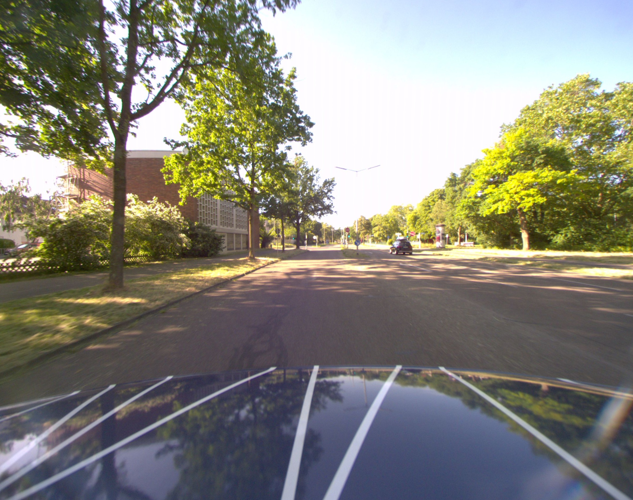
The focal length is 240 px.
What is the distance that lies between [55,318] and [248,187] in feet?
48.3

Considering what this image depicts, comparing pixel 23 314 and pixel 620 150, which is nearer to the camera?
pixel 23 314

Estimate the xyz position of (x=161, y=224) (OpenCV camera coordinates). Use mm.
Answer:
(-11502, -1900, 18063)

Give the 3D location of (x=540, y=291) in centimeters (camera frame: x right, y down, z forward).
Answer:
(744, 137, 814)

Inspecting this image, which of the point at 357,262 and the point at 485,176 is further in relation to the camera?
the point at 485,176

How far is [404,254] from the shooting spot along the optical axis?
29.9 m

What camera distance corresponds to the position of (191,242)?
892 inches

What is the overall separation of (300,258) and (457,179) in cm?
2423

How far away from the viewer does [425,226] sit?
78.8 metres

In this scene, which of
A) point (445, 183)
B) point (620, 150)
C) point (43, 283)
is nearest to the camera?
point (43, 283)

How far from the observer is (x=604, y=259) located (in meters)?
16.6

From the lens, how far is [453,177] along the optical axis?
1278 inches

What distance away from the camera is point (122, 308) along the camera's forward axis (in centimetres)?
605

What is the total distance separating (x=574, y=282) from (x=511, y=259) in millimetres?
10677

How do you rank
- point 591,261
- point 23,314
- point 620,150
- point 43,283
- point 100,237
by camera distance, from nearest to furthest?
1. point 23,314
2. point 43,283
3. point 100,237
4. point 591,261
5. point 620,150

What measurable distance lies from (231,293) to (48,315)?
4289 mm

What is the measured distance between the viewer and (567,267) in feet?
44.5

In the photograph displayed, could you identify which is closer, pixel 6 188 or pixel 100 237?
pixel 100 237

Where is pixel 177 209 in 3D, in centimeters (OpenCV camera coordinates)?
(-1162, -341, 2022)

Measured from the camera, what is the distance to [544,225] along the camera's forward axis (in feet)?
97.8

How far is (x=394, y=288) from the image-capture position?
8349 mm

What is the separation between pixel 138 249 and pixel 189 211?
907 cm

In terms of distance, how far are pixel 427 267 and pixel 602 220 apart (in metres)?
25.0
